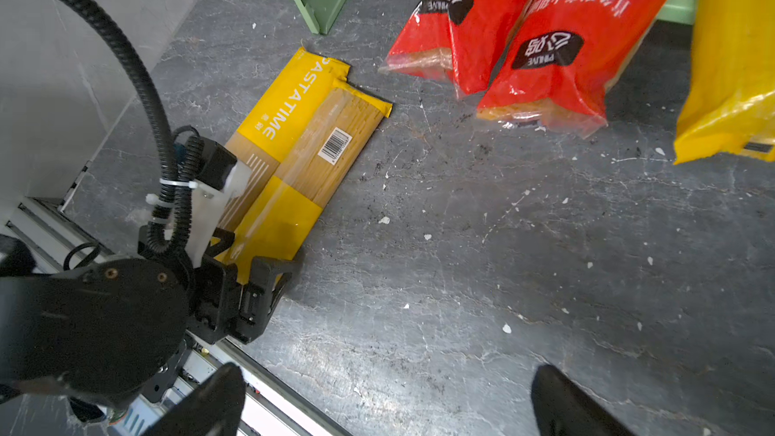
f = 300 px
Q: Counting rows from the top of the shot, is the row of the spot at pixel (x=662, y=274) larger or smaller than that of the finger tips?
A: Smaller.
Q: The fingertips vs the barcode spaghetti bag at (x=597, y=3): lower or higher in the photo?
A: Lower.
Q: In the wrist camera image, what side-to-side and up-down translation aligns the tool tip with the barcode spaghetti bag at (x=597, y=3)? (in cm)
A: Right: 11.6 centimetres, up: 10.9 centimetres.
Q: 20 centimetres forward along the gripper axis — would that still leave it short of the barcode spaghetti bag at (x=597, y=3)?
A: Nope.
